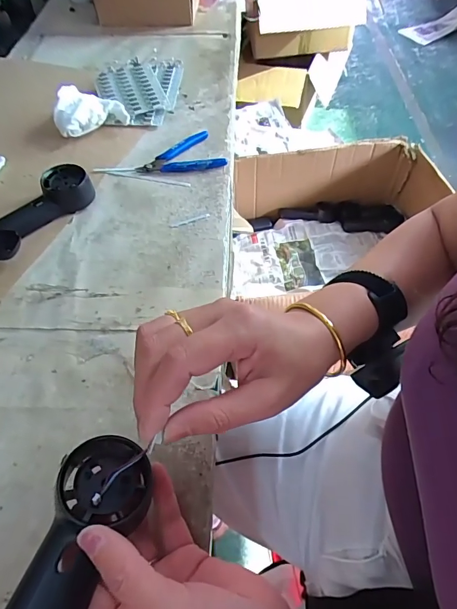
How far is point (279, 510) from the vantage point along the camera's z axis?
449 mm

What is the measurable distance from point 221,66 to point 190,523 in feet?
2.470

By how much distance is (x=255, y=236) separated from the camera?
0.994m

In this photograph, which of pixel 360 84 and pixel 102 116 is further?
pixel 360 84

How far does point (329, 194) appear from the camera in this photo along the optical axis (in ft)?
3.346

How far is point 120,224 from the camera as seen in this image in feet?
1.621

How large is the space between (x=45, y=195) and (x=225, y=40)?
53.5 cm

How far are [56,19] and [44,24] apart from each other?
37 millimetres

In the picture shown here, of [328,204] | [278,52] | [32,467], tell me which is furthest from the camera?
[278,52]

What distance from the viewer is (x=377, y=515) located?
32.8 cm

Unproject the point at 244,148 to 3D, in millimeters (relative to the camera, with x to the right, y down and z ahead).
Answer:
(49, -465, 1172)

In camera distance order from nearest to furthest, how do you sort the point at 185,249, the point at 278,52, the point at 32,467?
the point at 32,467
the point at 185,249
the point at 278,52

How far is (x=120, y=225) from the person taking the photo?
1.619 feet

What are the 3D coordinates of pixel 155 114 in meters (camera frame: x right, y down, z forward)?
(-0.116, -0.300, 0.623)

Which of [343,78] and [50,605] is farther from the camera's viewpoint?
[343,78]

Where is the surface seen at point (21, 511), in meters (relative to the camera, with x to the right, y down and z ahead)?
(-0.163, 0.163, 0.310)

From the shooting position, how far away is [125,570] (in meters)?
0.206

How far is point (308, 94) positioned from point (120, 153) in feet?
4.778

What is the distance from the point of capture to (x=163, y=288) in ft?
1.411

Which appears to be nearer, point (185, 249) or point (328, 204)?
point (185, 249)

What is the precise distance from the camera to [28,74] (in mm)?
769

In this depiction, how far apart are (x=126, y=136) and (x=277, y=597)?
1.959ft

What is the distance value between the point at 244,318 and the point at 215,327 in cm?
1.8
